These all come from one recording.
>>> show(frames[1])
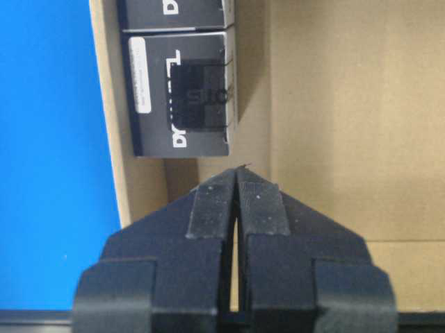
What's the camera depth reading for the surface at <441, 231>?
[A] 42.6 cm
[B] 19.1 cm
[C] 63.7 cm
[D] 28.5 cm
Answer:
[D] 28.5 cm
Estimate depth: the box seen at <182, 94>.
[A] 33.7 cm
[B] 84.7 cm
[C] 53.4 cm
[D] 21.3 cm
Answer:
[D] 21.3 cm
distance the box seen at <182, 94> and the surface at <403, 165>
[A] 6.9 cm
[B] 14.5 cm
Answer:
[B] 14.5 cm
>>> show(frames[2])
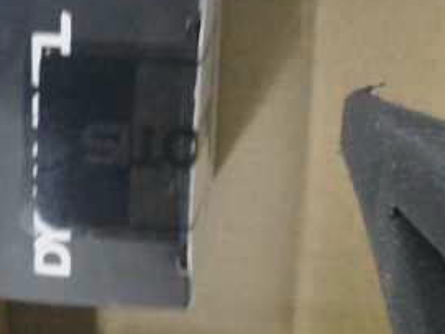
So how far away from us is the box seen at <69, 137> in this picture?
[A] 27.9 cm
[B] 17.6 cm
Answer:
[B] 17.6 cm
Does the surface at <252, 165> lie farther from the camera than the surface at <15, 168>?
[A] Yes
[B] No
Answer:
[A] Yes
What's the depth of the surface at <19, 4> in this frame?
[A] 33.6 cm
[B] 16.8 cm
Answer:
[B] 16.8 cm
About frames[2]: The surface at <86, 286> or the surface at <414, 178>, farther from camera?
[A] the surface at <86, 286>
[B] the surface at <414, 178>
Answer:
[A] the surface at <86, 286>
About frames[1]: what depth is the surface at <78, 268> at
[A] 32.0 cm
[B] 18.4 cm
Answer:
[A] 32.0 cm
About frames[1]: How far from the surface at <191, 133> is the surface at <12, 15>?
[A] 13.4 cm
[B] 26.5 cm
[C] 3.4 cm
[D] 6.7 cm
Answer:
[A] 13.4 cm
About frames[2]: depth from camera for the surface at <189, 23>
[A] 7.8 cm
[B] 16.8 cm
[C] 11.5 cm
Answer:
[B] 16.8 cm
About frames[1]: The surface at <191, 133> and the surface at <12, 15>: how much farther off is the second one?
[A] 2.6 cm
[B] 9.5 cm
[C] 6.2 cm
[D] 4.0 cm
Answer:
[D] 4.0 cm
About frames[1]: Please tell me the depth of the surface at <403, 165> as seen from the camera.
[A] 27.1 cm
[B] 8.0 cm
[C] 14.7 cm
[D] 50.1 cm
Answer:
[A] 27.1 cm
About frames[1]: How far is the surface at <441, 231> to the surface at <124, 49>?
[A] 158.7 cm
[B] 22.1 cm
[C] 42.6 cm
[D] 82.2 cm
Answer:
[B] 22.1 cm
